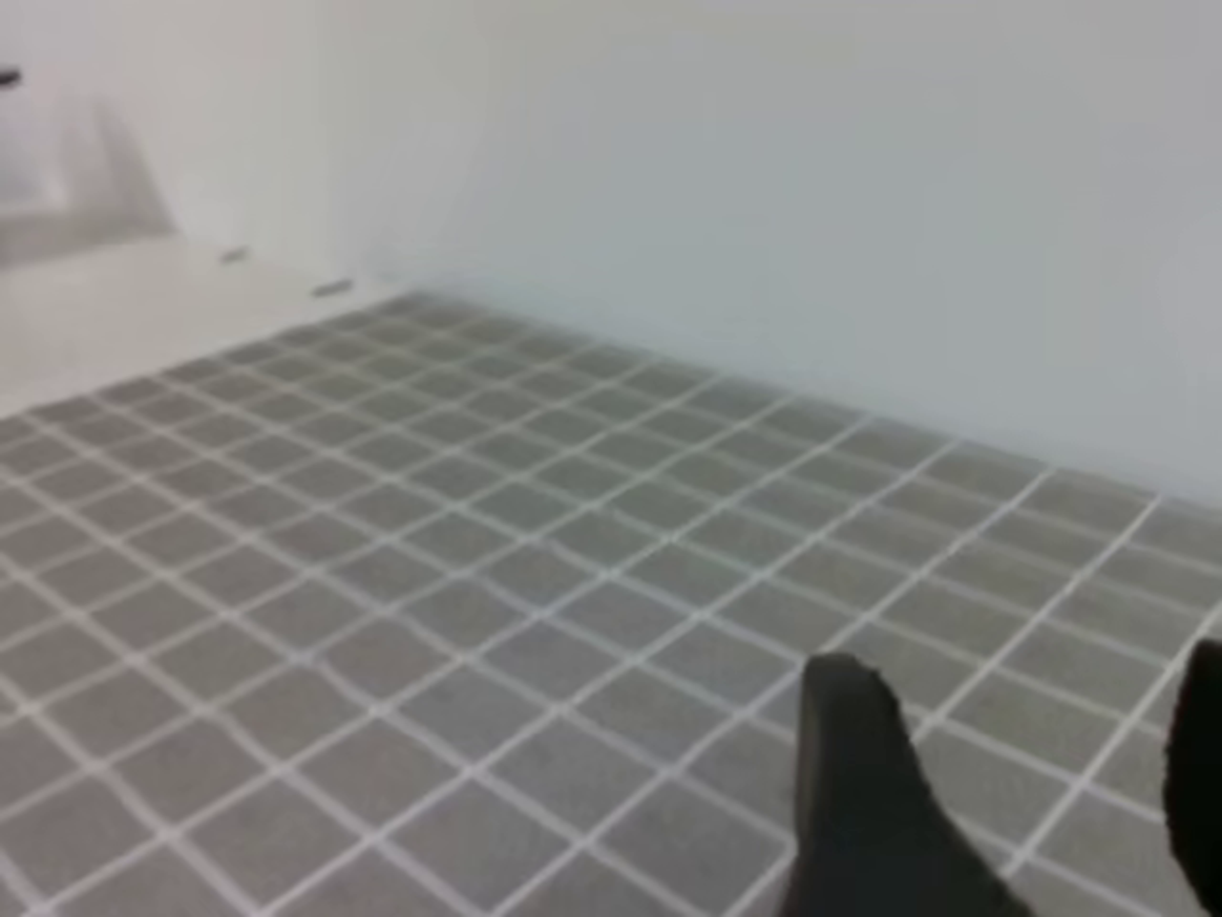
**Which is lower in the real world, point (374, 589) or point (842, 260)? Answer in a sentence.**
Point (374, 589) is lower.

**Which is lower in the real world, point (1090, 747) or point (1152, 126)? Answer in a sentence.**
Point (1090, 747) is lower.

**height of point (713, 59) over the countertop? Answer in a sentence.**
It's 168 mm up.

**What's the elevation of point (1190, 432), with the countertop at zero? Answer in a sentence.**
It's 28 mm up.

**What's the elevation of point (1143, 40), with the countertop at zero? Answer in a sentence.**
Its height is 183 mm.

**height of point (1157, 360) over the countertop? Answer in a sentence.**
Its height is 55 mm.

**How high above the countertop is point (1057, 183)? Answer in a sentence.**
It's 124 mm up.

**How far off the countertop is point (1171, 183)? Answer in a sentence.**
Its height is 129 mm.

